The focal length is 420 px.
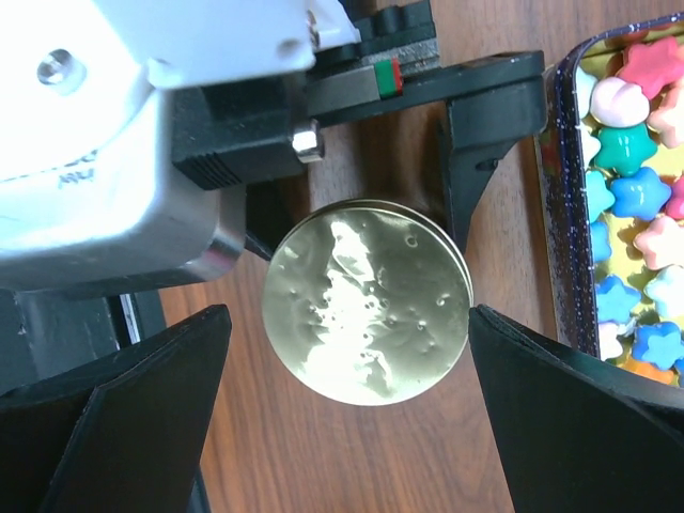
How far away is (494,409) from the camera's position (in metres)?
0.12

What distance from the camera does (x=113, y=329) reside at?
26.4 centimetres

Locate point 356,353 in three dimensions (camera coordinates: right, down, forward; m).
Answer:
(0.002, 0.036, 0.167)

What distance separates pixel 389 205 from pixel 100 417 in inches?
4.49

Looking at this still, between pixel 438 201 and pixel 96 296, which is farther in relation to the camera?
pixel 438 201

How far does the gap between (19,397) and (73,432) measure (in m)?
0.01

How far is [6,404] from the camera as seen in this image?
0.213ft

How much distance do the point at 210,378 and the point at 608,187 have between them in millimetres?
187

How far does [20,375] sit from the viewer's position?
0.28 metres

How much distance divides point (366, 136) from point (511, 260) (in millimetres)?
97

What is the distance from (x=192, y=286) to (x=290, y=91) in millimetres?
217

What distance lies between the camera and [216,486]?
0.930ft

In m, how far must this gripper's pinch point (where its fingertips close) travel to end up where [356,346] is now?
0.02

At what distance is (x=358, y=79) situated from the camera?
96 mm

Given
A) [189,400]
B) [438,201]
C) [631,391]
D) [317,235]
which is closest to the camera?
[631,391]

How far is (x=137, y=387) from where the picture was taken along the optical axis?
8.8 cm

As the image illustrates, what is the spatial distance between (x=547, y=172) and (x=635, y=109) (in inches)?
1.58

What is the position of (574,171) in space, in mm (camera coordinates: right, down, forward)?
(83, -34, 154)

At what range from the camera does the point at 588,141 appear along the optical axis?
18.3 cm

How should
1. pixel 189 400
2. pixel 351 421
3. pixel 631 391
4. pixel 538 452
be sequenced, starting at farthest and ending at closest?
pixel 351 421
pixel 189 400
pixel 538 452
pixel 631 391

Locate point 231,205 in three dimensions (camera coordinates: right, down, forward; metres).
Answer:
(-0.019, -0.009, 0.068)

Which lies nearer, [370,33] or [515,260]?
[370,33]

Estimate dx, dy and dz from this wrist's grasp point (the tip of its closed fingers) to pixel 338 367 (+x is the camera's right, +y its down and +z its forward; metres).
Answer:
(-0.004, 0.024, 0.020)

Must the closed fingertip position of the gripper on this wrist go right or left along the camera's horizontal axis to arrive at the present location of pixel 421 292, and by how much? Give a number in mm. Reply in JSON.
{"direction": "right", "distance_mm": 28}

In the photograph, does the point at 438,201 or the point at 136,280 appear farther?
the point at 438,201

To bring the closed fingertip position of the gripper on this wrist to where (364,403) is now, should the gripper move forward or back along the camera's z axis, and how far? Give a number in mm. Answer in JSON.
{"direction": "forward", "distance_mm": 23}

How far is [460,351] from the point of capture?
0.16 metres
